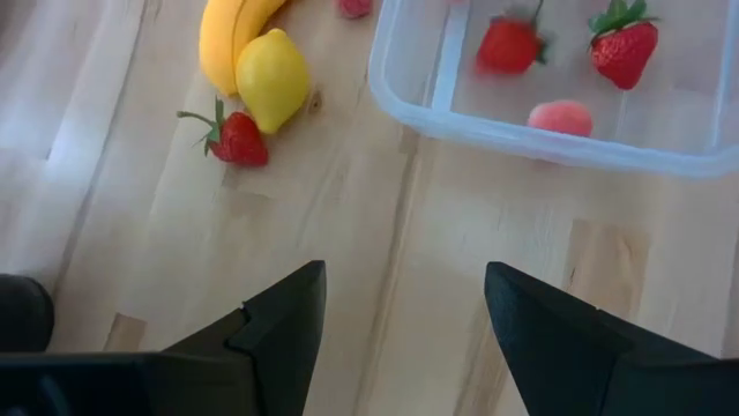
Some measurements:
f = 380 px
Seen from the camera, point (x=455, y=153) lies at a depth of 23.3 cm.
Measured from the camera, point (x=379, y=218) is 23.1 cm away.
Looking at point (x=316, y=83) and point (x=487, y=369), what sits nearer the lens is point (x=487, y=369).
